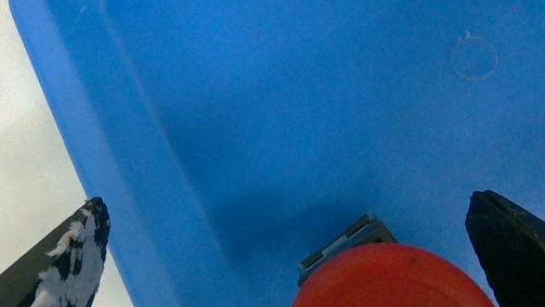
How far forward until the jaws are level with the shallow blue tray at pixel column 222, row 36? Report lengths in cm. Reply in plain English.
The shallow blue tray at pixel column 222, row 36 is 8.4 cm ahead.

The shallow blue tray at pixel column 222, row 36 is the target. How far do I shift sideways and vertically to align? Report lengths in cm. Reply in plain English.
Move 2.0 cm left and 1.1 cm up to align with the shallow blue tray at pixel column 222, row 36.

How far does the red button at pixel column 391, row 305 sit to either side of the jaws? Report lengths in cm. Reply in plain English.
Around 1.3 cm right.

